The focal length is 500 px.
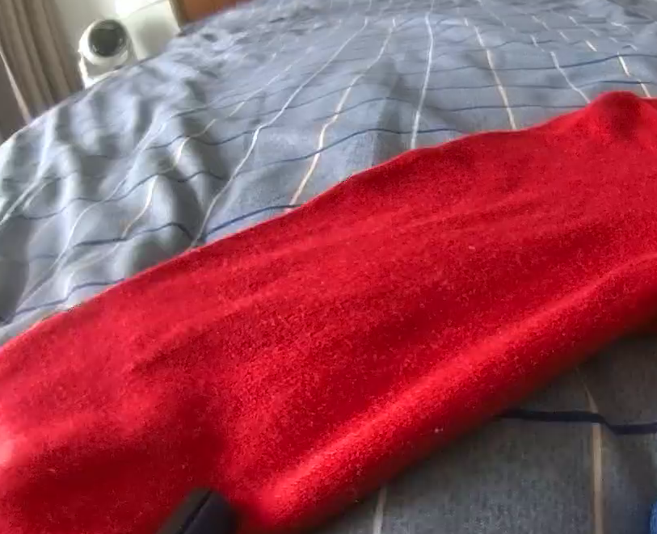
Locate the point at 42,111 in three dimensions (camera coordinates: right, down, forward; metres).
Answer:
(-1.258, -0.703, 1.828)

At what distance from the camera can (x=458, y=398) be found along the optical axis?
91mm

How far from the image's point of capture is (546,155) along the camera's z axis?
17.4cm

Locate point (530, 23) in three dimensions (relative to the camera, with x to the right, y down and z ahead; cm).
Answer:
(22.0, -30.3, 51.3)

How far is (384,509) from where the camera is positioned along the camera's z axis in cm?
8.2

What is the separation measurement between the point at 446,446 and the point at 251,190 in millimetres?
159

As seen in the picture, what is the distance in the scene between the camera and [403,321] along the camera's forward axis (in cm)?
11.5

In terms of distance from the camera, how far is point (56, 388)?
0.128 m

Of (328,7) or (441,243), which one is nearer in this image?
(441,243)

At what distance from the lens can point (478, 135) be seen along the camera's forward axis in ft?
0.613

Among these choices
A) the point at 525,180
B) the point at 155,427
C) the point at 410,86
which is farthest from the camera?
the point at 410,86

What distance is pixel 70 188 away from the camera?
0.311 meters

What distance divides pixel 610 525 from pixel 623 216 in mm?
98

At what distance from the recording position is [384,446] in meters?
0.089

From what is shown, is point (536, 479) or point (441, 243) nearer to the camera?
point (536, 479)

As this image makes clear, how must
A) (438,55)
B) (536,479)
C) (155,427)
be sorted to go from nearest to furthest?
1. (536,479)
2. (155,427)
3. (438,55)

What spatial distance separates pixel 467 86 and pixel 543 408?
0.819 feet

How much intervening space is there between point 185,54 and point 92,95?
0.808ft

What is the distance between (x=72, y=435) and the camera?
0.111 m

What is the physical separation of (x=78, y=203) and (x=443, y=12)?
2.035 ft

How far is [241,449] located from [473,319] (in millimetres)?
61

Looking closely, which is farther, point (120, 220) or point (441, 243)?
point (120, 220)

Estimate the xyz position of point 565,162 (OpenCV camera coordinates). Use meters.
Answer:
(0.085, -0.042, 0.168)
